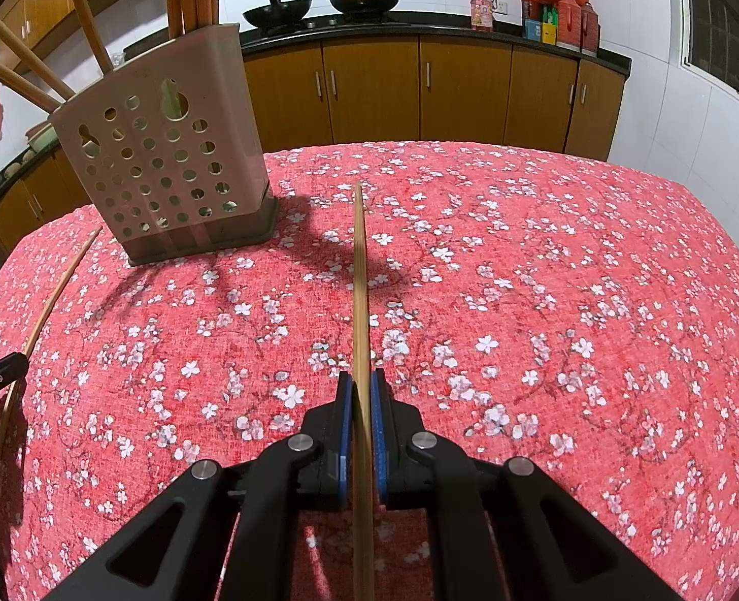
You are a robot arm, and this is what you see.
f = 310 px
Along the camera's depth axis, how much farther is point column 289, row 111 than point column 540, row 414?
Compared with point column 540, row 414, point column 289, row 111 is farther from the lens by 96.1 cm.
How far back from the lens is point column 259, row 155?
Measured from the camera, point column 259, row 155 is 18.8 cm away.
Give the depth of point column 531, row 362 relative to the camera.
The camera is separated from point column 531, row 362 by 13.1 cm.
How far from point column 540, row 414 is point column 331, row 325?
In the real scene, point column 331, row 325 and point column 540, row 414 are separated by 10.6 cm, point to point.
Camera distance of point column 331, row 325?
The depth of point column 331, row 325 is 15.2 cm.
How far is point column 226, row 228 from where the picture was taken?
Point column 226, row 228 lies at roughly 18.9 cm from the camera.
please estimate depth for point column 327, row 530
The range from the camera to point column 327, row 530 is 9.1 cm.
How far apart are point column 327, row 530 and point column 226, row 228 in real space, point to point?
Measured point to point, point column 327, row 530 and point column 226, row 228 are 18.2 cm apart.
